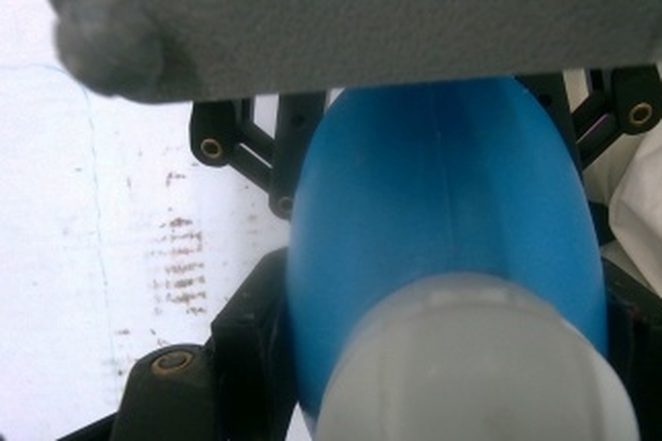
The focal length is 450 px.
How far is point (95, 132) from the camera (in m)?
0.319
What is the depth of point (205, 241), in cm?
32.4
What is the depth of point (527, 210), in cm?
7.2
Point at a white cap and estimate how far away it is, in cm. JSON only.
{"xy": [476, 394], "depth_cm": 5.3}
